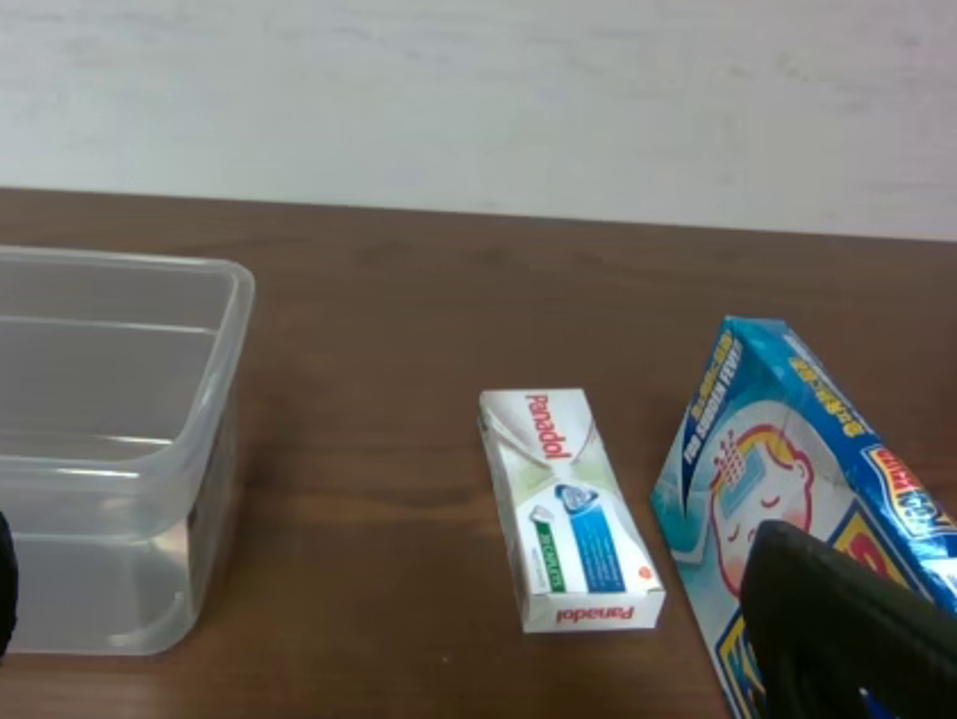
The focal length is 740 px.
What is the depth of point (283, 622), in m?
0.278
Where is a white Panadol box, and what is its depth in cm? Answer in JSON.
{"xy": [589, 583], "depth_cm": 27.1}
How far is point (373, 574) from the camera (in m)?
0.300
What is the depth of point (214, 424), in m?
0.241
